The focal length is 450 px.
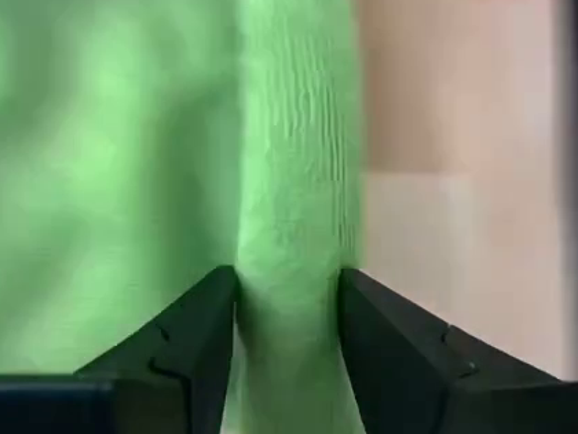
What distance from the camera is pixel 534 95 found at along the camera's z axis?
20.1 centimetres

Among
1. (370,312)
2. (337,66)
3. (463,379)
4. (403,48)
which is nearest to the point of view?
(463,379)

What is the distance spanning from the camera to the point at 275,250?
0.10 metres

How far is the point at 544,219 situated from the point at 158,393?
19.6cm

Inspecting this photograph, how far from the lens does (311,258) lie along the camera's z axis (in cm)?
10.2

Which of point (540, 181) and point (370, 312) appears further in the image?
point (540, 181)

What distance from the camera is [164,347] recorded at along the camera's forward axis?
0.212 ft

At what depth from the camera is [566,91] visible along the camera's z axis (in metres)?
0.21

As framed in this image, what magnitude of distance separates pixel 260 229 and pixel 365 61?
0.321ft

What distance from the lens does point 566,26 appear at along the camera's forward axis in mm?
210

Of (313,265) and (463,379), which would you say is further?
(313,265)

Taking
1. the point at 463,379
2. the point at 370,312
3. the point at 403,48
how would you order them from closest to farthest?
the point at 463,379 → the point at 370,312 → the point at 403,48

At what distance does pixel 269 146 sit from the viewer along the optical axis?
0.10 meters

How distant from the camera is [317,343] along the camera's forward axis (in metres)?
0.10

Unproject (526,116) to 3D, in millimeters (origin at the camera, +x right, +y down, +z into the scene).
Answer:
(101, -43, 199)

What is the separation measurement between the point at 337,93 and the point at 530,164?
12.8cm

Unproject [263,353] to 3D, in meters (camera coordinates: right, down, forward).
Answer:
(-0.006, 0.030, 0.100)

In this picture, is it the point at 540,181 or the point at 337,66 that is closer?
the point at 337,66

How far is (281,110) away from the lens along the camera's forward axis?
0.343 ft

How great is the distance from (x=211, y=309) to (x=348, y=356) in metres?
0.03

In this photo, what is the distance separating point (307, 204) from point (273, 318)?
27mm

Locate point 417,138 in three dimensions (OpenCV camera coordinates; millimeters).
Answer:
(50, -31, 178)
